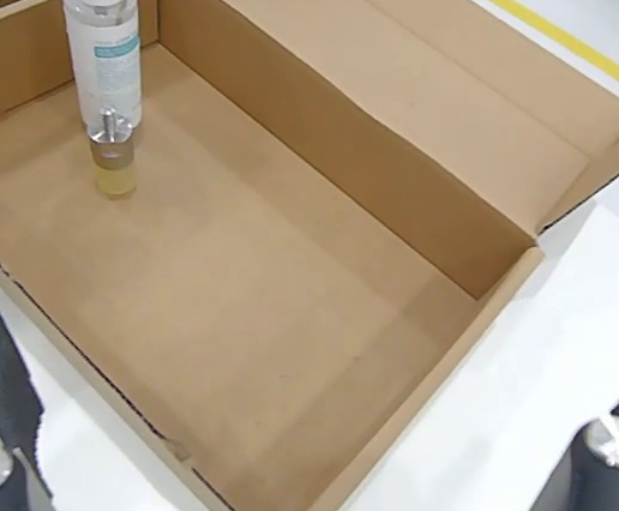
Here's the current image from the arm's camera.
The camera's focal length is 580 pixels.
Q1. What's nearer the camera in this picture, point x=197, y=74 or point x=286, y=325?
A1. point x=286, y=325

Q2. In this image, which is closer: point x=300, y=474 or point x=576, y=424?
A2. point x=300, y=474

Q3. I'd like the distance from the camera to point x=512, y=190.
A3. 35.9 centimeters

